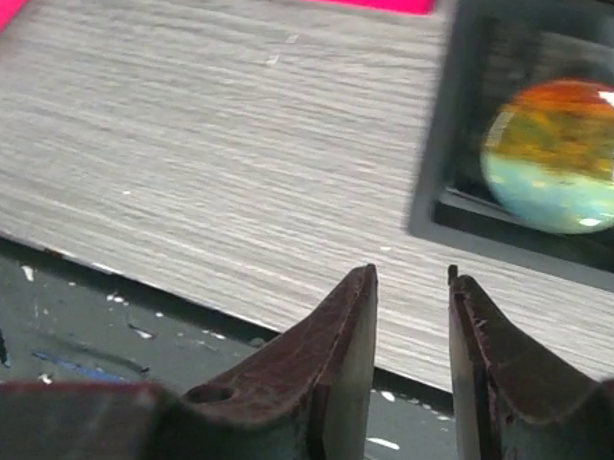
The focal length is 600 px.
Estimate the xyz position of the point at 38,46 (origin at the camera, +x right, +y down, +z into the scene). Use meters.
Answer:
(-0.099, -0.070, 0.246)

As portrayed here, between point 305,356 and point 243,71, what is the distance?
133 millimetres

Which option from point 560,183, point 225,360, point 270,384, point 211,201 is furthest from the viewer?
point 225,360

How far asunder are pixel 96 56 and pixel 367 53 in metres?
0.11

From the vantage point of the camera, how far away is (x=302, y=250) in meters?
0.23

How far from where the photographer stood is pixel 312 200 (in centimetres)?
21.5

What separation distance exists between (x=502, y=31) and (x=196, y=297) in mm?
179

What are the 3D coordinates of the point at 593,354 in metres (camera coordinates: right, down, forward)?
(0.094, 0.041, 0.186)

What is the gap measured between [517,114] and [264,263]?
128 millimetres

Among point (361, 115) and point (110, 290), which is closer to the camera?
point (361, 115)

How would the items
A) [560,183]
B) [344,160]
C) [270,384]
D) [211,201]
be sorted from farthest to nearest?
[211,201], [344,160], [560,183], [270,384]

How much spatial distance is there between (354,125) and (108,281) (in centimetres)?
16.9

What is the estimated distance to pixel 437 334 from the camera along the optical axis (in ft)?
0.71

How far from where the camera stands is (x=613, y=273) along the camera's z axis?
0.512 ft

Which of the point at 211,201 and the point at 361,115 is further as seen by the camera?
the point at 211,201

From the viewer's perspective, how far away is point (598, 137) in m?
0.14

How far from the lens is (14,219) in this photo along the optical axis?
31.5 centimetres

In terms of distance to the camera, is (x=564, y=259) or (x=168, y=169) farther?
(x=168, y=169)

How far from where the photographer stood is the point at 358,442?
0.11 metres

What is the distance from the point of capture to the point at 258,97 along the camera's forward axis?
20.4 centimetres

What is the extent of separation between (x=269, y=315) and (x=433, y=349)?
0.07 metres

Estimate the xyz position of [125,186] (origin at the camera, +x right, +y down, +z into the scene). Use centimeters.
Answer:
(-7.2, -1.8, 26.2)

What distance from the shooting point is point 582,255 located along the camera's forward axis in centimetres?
16.2
